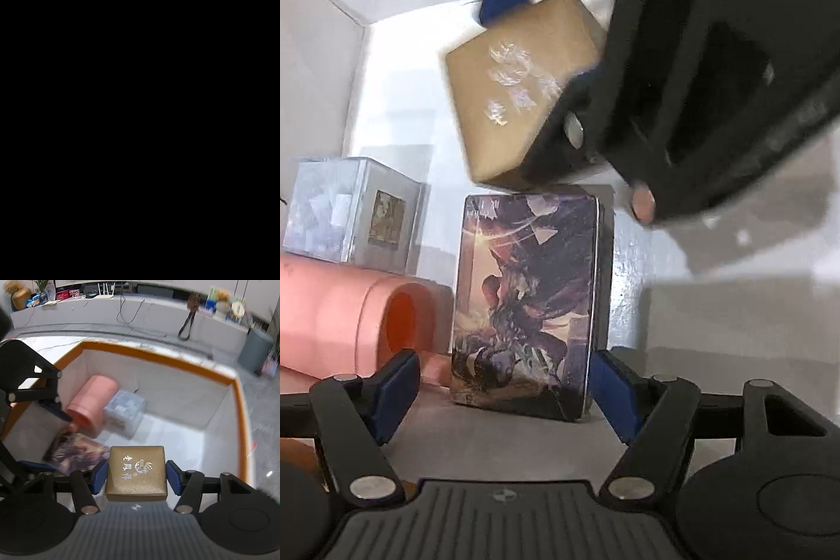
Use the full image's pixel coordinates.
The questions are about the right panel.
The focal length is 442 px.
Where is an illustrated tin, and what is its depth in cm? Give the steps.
Pixel: (526, 298)
Edge pixels: (520, 414), (544, 194)
Apparent span = sqrt((544 - 520)^2 + (414 - 194)^2) = 221 px
Real span: about 7.6 cm
Depth = focal length * real span / apparent span = 442 * 7.6 / 221 = 15.2 cm
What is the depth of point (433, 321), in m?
0.18
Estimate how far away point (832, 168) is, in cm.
13.2
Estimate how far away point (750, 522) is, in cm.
4.7
